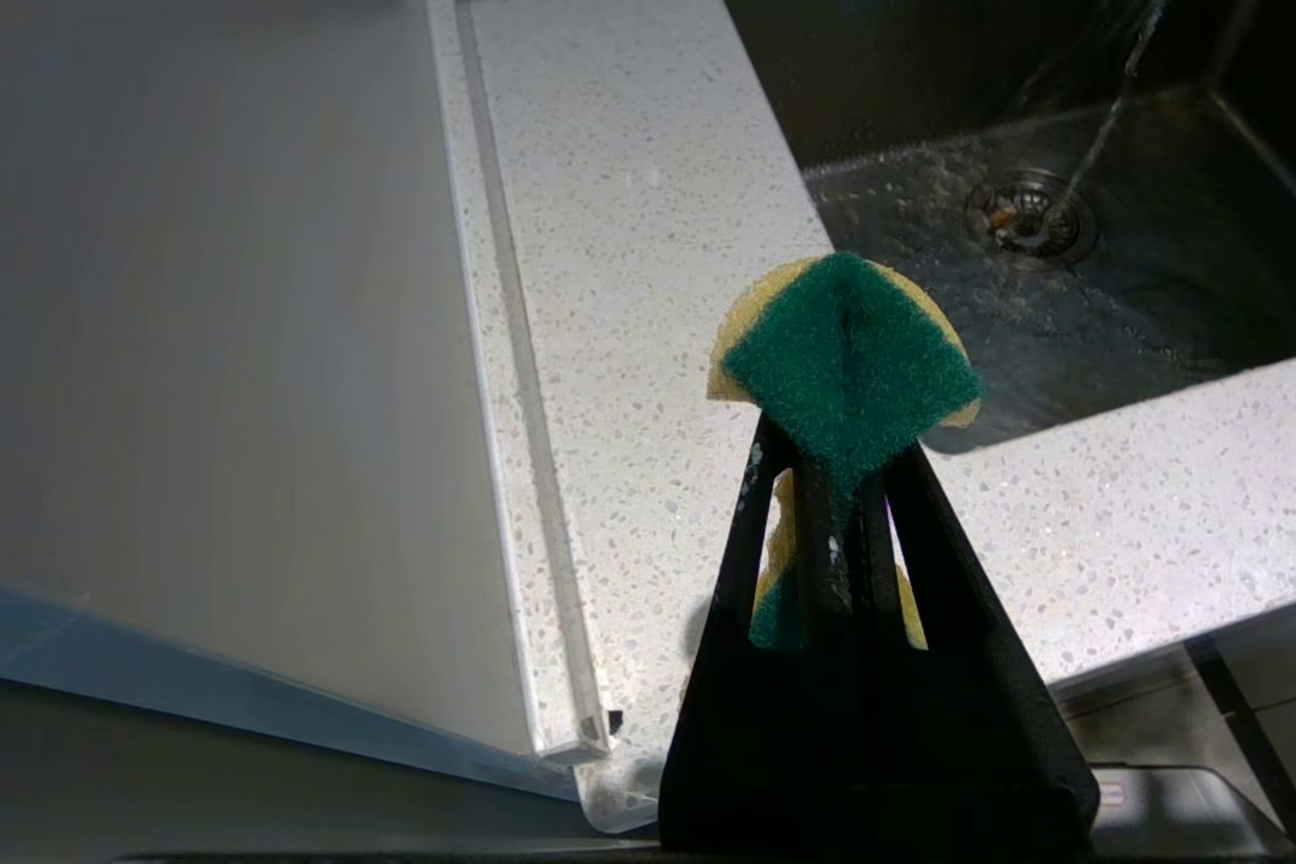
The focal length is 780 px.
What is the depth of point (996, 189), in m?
0.714
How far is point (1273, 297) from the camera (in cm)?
65.4
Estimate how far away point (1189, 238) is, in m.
0.684
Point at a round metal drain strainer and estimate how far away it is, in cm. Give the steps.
Pixel: (1036, 226)
Endpoints: (987, 183), (1084, 255)
Size in pixels = sqrt((1084 - 987)^2 + (255 - 183)^2) = 121 px
Real size ≈ 11.0 cm
Distance from the camera = focal length * real size / size in pixels = 780 * 11.0 / 121 = 70.9 cm
